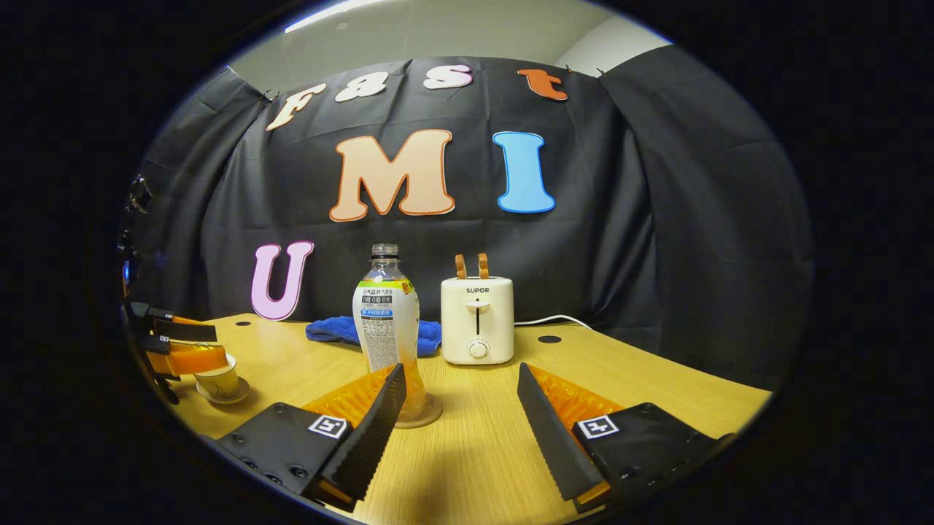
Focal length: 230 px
Judging by the image, how wide do you think the white toaster is? Tell me briefly.
About 5 inches across.
What's the camera depth reading for the white toaster? Tell me briefly.
15 inches.
How far is the round cork coaster at [433, 409] to the white toaster at [475, 297]? Answer in a sentence.
I'd say 8 inches.
